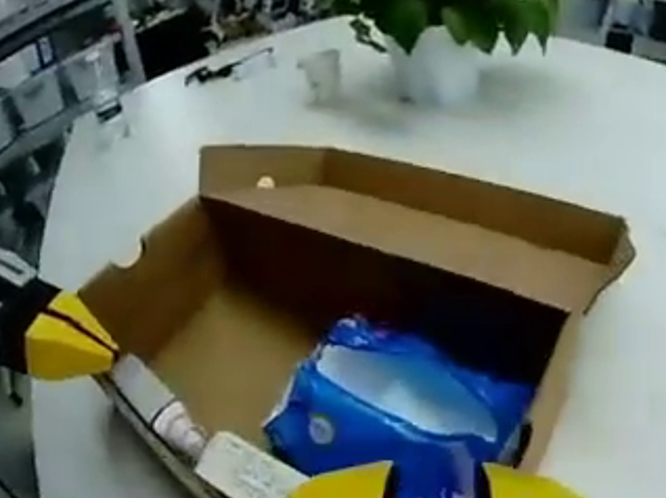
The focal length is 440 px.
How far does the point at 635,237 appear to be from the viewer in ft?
1.060

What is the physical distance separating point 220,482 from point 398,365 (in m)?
0.103

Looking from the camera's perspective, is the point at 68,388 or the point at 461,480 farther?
the point at 68,388

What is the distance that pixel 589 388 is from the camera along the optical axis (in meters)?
0.230

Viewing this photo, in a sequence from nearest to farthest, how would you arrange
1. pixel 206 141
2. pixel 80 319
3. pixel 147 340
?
1. pixel 80 319
2. pixel 147 340
3. pixel 206 141

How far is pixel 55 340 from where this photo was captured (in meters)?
0.180

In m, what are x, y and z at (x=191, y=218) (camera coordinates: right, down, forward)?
(-0.115, -0.024, 0.344)

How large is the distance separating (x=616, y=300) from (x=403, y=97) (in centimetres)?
50.4

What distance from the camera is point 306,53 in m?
1.161

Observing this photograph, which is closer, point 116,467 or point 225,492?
point 225,492

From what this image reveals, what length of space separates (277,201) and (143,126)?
0.758 m

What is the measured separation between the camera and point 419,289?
0.769 ft

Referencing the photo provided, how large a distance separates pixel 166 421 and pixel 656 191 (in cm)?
48.5

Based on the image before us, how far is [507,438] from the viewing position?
6.57 inches

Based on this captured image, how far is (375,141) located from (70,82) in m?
2.082

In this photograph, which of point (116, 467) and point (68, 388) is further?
point (68, 388)

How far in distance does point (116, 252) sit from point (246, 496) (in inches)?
16.26

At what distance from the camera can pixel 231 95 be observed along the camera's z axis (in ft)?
3.093

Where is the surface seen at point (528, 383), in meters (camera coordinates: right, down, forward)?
(0.091, 0.065, 0.189)

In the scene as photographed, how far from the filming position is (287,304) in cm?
35.1

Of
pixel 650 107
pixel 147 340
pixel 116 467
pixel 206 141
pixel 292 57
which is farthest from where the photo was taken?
pixel 292 57

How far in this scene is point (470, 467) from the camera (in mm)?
168

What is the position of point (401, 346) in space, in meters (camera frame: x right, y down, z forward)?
(0.034, 0.050, 0.221)
